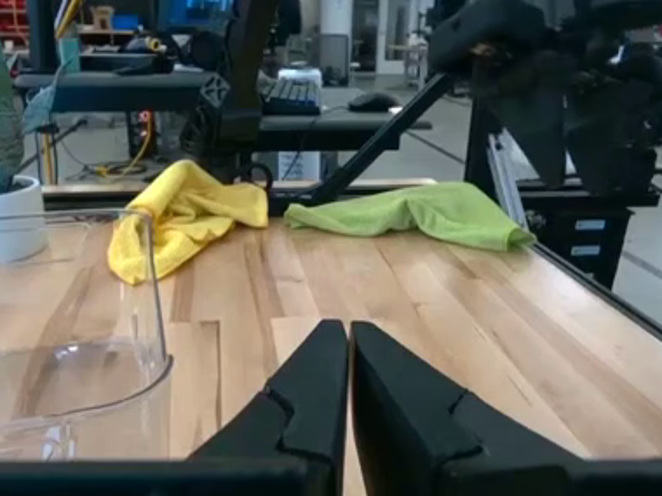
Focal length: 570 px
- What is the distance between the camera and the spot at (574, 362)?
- 36.1 cm
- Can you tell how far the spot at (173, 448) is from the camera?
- 27.9 cm
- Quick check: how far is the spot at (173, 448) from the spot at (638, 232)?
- 254.7 cm
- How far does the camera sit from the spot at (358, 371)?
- 8.9 cm
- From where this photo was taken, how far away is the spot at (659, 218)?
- 256.9 cm
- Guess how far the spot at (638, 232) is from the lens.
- 242.7 cm
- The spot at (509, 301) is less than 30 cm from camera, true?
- no
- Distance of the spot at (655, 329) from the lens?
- 39.8 cm
